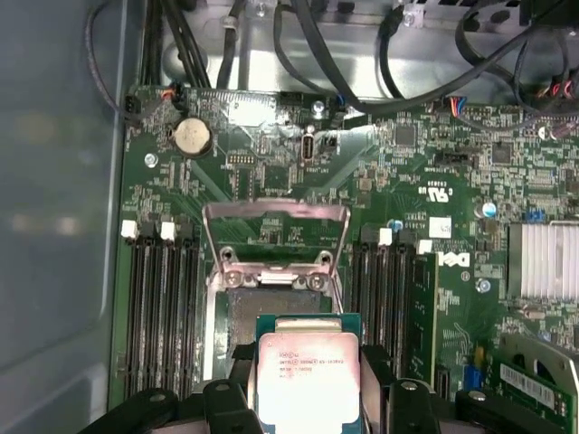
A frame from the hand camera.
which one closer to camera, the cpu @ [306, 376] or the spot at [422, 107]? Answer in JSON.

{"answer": "cpu @ [306, 376]"}

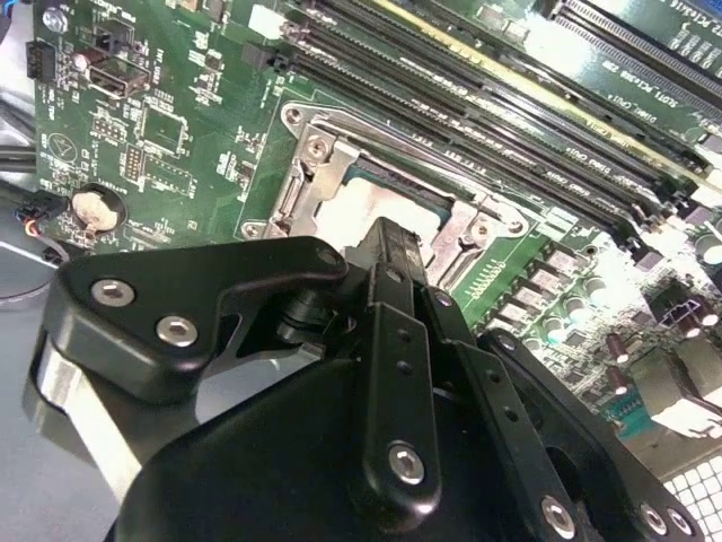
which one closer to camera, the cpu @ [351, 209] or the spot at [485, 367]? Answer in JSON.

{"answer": "spot at [485, 367]"}

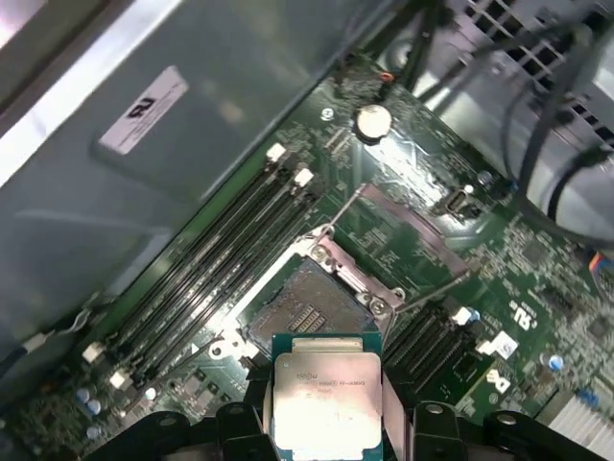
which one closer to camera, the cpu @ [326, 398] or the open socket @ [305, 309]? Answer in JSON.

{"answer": "cpu"}

